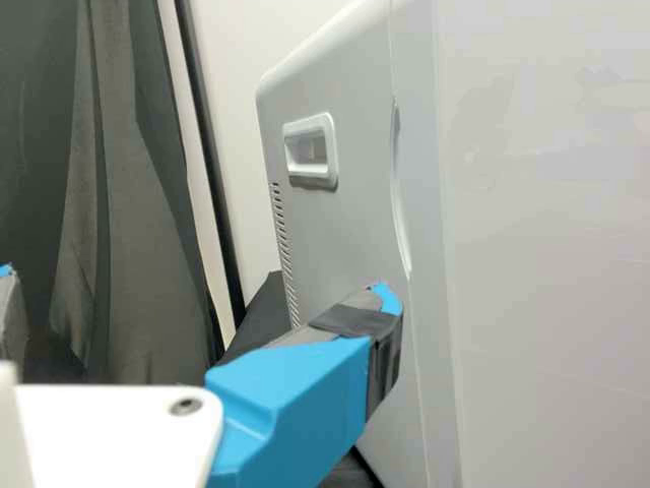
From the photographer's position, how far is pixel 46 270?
161.9 cm

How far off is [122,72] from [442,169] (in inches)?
71.98

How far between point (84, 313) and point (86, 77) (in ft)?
2.849

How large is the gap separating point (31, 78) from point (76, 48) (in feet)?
0.664

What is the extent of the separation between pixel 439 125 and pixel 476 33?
0.049 metres

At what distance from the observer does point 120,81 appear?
1.764 m

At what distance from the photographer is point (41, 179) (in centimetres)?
161.3

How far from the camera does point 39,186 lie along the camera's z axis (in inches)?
63.30

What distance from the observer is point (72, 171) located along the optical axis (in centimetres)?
167.1

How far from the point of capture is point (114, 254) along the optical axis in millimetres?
1740

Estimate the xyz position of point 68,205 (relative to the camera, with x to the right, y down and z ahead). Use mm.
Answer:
(-917, -144, 1660)

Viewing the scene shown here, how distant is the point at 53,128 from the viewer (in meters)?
1.637

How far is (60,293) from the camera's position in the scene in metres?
1.654

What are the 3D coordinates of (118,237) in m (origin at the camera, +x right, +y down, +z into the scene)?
(-0.780, -0.032, 1.748)

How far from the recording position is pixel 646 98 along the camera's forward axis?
0.781 feet

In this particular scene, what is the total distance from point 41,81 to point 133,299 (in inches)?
32.83

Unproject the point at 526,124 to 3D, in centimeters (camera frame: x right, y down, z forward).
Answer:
(11.1, -6.6, 25.0)

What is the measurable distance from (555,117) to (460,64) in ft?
0.190
